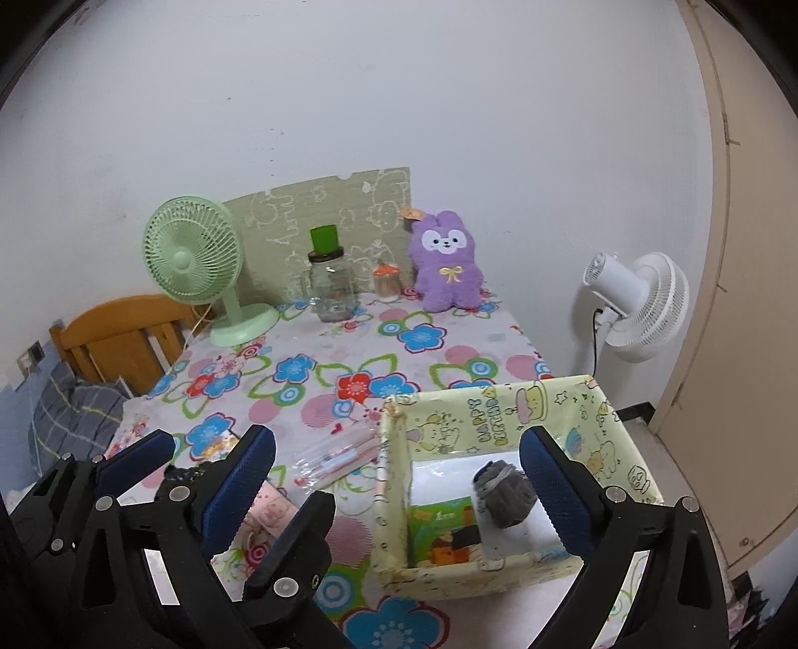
Can you confirm whether the purple plush rabbit is narrower than 200 millimeters? Write 1 for yes and 0 for no. Answer: 1
Answer right or left: where is the green packet relative to the green desk fan in the photo? Answer: Right.
The green packet doesn't move. Which direction in the frame, up or down, does the yellow cartoon-print box at <504, 410> have to travel to reach it? Answer: Down.
Toward the green desk fan at <192, 250>, how far does the yellow cartoon-print box at <504, 410> need to go in each camera direction: left/right, up/down, forward/back? Answer: Left 446 millimeters, up 218 millimeters, forward 169 millimeters.
Compared to the purple plush rabbit, is the green packet down or up on screen? Answer: Down.
